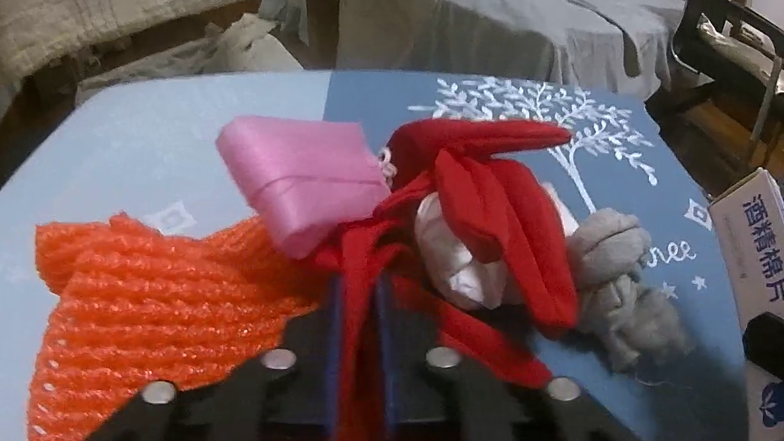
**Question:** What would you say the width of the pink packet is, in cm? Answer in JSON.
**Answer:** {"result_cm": 3.9}

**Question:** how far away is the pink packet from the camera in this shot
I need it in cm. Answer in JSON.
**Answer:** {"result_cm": 11.9}

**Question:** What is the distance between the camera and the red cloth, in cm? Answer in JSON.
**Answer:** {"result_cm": 13.1}

